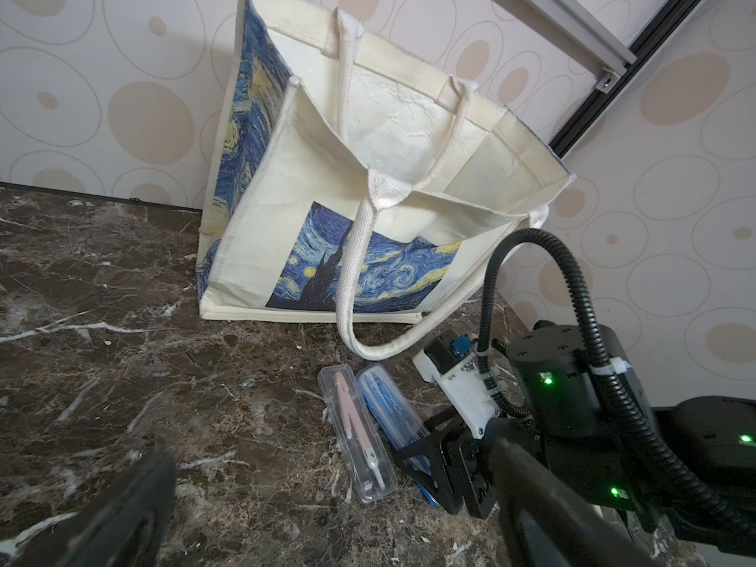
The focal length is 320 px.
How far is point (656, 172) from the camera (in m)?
0.570
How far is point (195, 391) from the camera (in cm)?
32.4
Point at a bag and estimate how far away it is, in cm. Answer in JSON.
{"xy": [375, 174], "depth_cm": 20.8}
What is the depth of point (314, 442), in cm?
33.8
